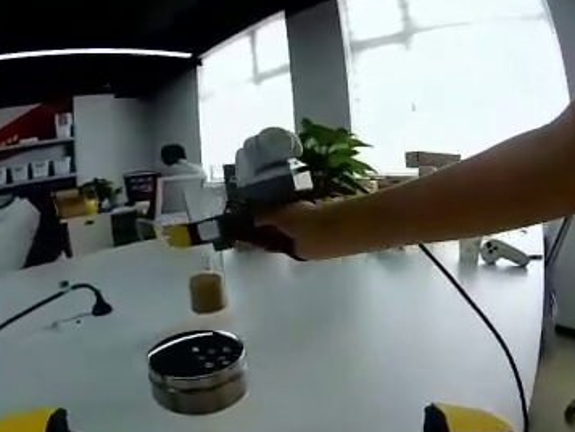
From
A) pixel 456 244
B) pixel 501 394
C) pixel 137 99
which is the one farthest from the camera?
pixel 137 99

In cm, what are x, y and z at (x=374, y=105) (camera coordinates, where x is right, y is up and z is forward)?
(70.5, 89.3, 256.8)

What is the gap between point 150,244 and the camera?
1.074 metres

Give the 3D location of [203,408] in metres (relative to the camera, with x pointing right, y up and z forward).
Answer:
(-0.039, -0.091, 0.139)

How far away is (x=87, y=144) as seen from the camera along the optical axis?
14.180 feet

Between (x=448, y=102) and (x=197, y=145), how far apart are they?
10.498ft

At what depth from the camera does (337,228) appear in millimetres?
306

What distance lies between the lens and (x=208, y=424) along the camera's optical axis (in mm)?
140

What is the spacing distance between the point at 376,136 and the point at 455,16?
1.190 m

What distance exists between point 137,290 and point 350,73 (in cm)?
255.0

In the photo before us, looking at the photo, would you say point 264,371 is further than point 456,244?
No

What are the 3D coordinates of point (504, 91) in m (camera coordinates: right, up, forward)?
(1.467, 0.880, 1.826)

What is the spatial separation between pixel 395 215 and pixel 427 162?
1.581 metres

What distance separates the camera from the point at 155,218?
2386 mm

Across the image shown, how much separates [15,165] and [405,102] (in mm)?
4798

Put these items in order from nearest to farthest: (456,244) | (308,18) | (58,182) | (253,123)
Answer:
(456,244) < (308,18) < (253,123) < (58,182)

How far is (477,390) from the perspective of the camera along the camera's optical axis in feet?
0.877

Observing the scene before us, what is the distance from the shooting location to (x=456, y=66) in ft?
6.688

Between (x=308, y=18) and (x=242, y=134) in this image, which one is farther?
(x=242, y=134)

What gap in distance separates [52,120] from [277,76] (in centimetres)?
349.1

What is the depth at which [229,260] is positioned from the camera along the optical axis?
2.708ft

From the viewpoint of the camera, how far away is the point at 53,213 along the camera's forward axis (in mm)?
988

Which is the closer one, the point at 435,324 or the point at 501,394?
the point at 501,394
